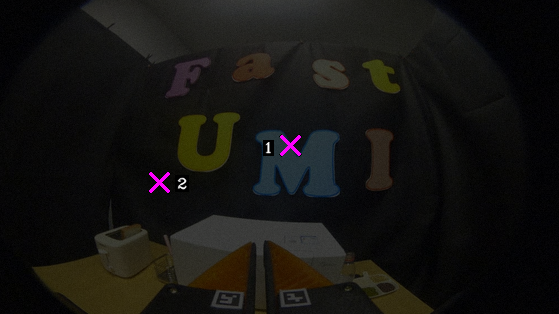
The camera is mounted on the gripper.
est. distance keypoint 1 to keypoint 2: 24.5 inches.
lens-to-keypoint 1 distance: 27.5 inches.
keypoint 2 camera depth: 28.0 inches.
